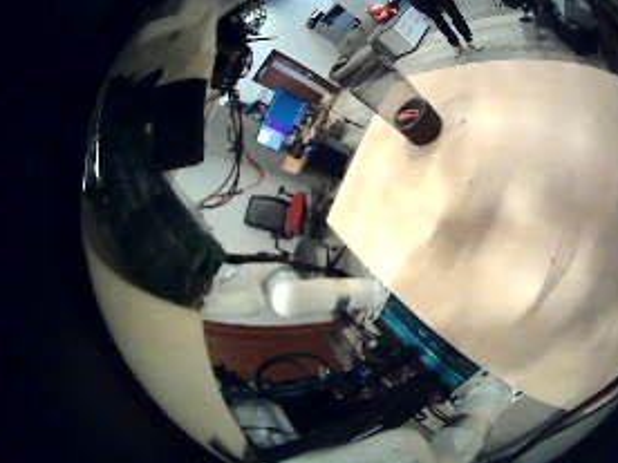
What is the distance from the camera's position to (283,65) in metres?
2.879

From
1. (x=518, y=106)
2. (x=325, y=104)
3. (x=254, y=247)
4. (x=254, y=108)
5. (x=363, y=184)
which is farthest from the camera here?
(x=254, y=108)

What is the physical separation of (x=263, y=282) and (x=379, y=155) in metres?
0.550

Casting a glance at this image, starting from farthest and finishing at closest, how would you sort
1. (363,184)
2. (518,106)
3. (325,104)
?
1. (325,104)
2. (363,184)
3. (518,106)

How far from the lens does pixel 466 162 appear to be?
0.234 meters

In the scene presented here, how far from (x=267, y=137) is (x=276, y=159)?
619 mm

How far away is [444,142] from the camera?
0.290 m

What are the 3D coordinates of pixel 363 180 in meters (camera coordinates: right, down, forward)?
(0.200, -0.195, 0.597)

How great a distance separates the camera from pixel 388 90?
0.245 m

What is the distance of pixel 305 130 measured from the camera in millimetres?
1498

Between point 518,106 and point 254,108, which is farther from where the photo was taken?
point 254,108

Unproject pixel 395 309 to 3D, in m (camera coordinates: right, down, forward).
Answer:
(0.238, 0.253, 0.455)

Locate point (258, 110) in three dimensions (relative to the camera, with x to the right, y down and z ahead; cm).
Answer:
(-115.2, -214.1, 281.0)

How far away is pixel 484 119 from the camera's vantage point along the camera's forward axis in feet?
0.587

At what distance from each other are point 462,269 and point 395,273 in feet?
0.599

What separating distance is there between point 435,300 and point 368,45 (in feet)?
11.533

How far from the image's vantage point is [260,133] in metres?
1.898

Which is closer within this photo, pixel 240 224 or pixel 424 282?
pixel 424 282

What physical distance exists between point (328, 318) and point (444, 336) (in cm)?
167.7

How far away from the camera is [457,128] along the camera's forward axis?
25.0cm

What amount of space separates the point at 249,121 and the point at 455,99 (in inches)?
102.52

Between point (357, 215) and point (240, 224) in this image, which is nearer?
point (357, 215)

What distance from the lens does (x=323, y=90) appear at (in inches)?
133.82
